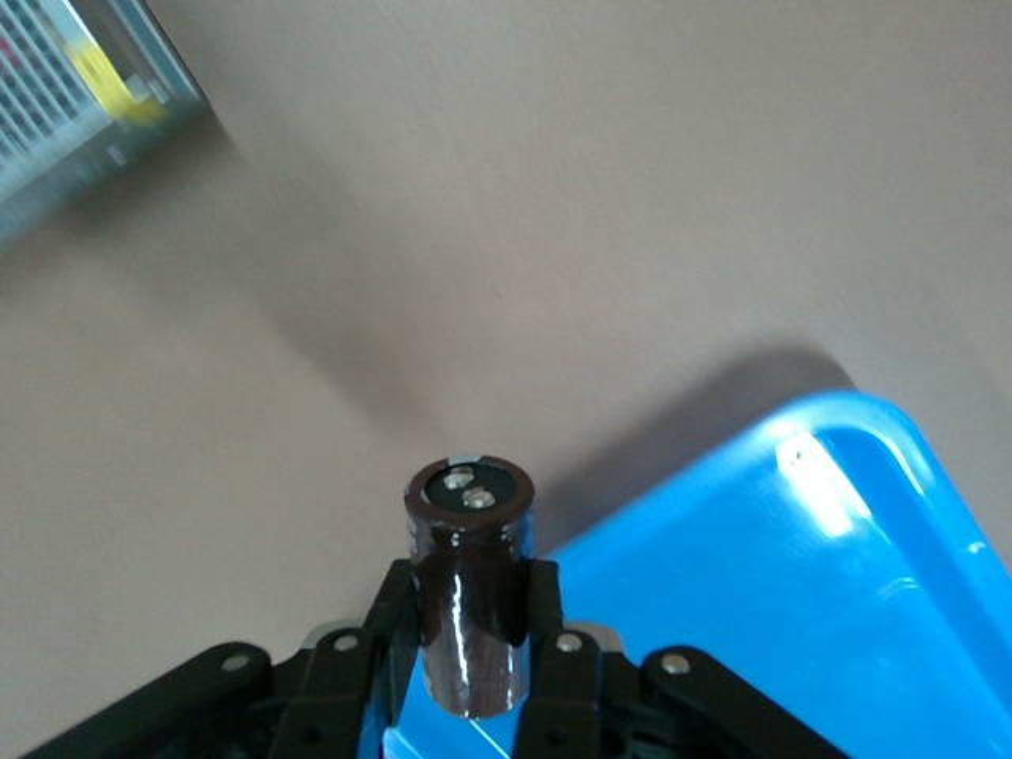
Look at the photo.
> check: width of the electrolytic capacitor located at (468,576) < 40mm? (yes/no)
yes
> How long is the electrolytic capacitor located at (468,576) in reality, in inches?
2.6in
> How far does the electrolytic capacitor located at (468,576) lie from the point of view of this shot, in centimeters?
13.7cm
